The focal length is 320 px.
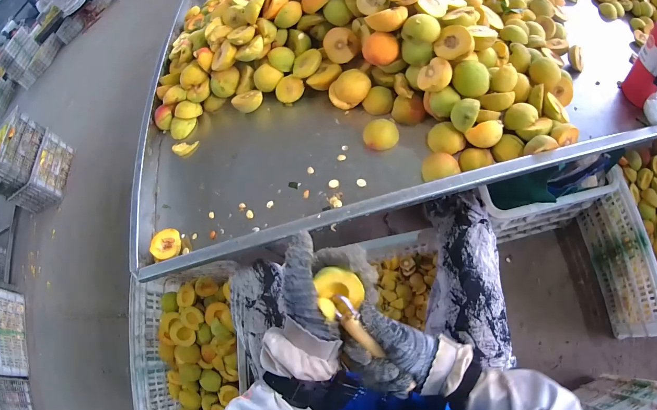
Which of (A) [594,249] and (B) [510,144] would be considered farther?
(A) [594,249]

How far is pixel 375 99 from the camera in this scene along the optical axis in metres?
0.53

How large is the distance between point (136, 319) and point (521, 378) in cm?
82.1

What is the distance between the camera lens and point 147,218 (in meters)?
0.56

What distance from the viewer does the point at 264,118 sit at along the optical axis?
2.021 ft

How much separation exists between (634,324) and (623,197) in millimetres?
351

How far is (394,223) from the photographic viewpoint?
34.24 inches

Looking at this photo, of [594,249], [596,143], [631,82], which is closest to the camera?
[596,143]

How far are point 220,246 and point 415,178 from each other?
0.31 metres

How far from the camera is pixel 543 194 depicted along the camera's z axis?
531mm

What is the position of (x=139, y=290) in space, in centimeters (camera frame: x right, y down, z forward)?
(-49.9, 20.9, 71.2)

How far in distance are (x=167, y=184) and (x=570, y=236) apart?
1043 millimetres

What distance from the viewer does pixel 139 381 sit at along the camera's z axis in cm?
61.4

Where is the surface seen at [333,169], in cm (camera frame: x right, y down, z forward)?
(0.8, -5.8, 52.0)

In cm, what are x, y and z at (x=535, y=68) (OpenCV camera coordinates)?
(35.4, -25.2, 44.6)

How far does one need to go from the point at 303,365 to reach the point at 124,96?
1566 millimetres

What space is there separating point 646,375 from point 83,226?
7.436ft

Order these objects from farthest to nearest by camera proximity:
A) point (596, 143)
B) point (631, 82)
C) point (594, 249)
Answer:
point (594, 249) → point (631, 82) → point (596, 143)

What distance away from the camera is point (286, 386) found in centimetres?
29.5

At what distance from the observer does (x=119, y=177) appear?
1.23 m

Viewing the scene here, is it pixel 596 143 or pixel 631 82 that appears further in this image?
pixel 631 82

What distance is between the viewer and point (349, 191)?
501mm
